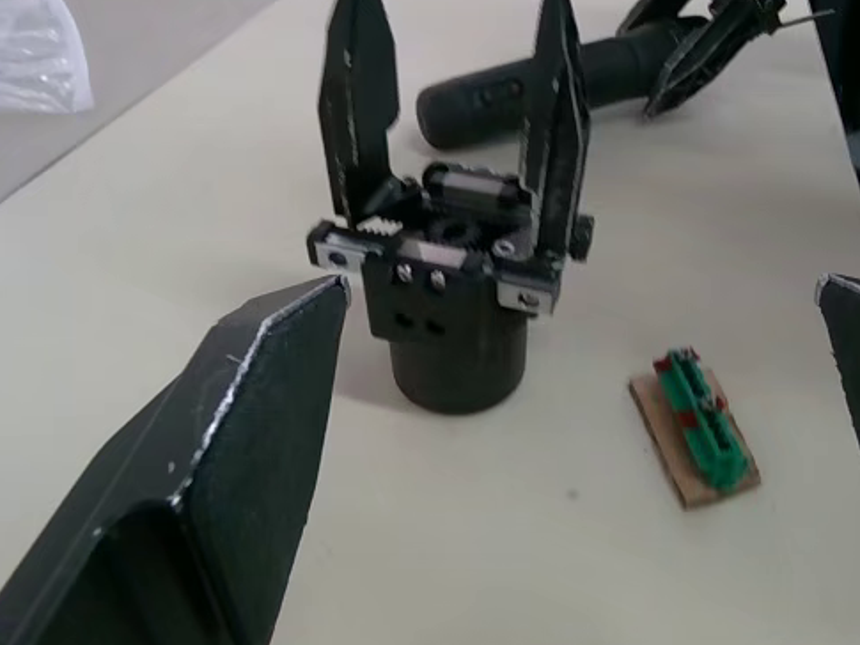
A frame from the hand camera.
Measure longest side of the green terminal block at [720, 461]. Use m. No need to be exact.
Around 0.05 meters.
